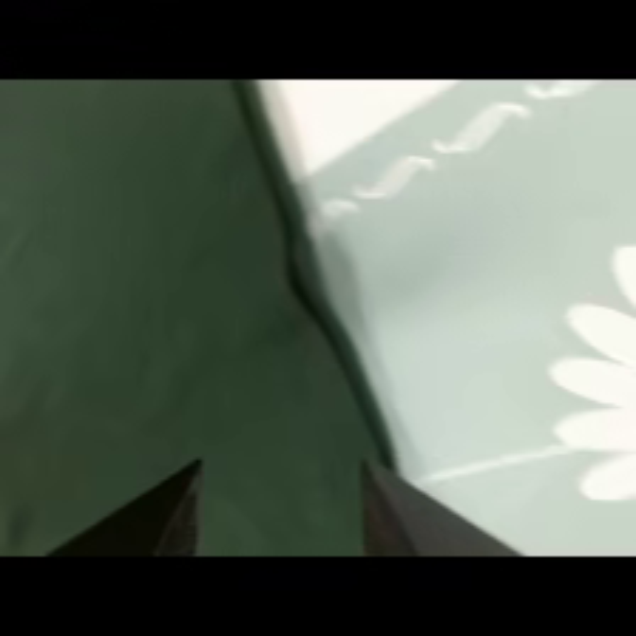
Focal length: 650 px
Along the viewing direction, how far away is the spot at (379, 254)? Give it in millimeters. It's 264 millimeters away.
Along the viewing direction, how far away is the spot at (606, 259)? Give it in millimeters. It's 216 millimeters away.
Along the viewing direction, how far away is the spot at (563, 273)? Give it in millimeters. It's 225 millimeters away.
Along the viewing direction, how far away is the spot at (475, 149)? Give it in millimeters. It's 233 millimeters away.
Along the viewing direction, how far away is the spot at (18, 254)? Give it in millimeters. It's 340 millimeters away.
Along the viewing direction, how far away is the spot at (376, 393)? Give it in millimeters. It's 282 millimeters away.
